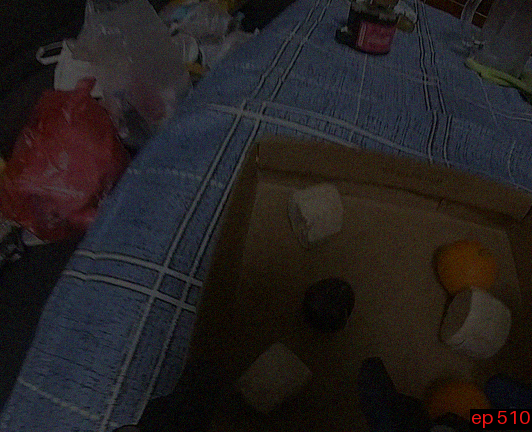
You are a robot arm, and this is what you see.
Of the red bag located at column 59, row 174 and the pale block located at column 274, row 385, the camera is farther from the red bag.
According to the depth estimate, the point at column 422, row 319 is 7 inches from the camera.
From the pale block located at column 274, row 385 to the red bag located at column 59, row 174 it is 20 inches.
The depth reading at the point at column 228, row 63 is 13 inches.
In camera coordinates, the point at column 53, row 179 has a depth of 19 inches.
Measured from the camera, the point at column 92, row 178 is 21 inches away.
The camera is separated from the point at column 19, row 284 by 21 inches.
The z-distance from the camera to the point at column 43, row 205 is 20 inches.
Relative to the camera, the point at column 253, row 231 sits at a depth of 8 inches.
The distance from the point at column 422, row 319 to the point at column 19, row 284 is 26 inches.
